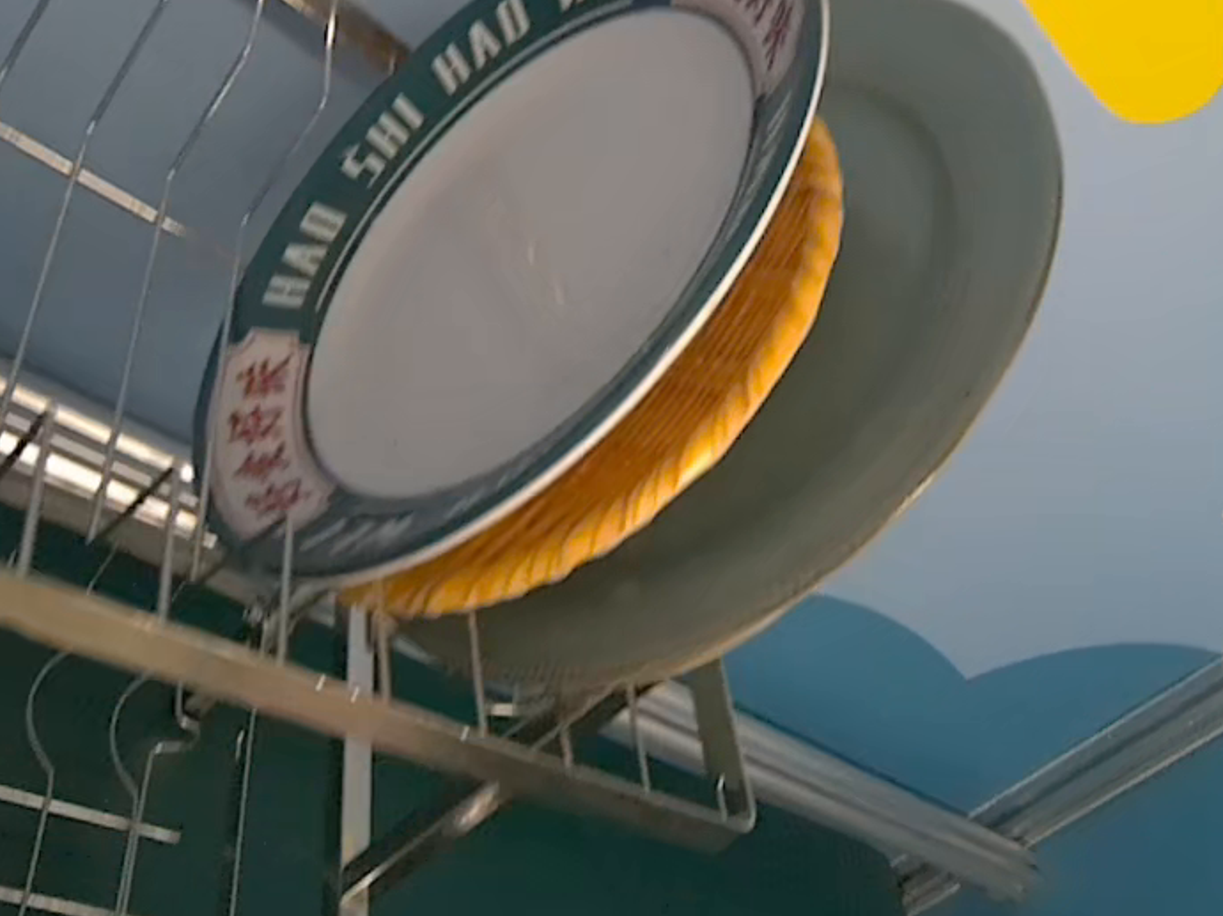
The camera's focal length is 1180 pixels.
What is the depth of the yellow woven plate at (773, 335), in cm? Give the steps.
Actual size ≈ 12.9 cm
Opposite edges: (449, 614), (843, 210)
Apparent size = √((843 − 449)² + (614 − 210)²) = 564 px
Depth = focal length × actual size ÷ apparent size = 1180 × 12.9 ÷ 564 = 27.0 cm
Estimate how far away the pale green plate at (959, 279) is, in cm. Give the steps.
Actual size ≈ 19.4 cm
Opposite edges: (572, 709), (1013, 40)
Apparent size = √((1013 − 572)² + (709 − 40)²) = 801 px
Depth = focal length × actual size ÷ apparent size = 1180 × 19.4 ÷ 801 = 28.6 cm
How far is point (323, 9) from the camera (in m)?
0.393
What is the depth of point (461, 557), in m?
0.282
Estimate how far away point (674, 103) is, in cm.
30.4
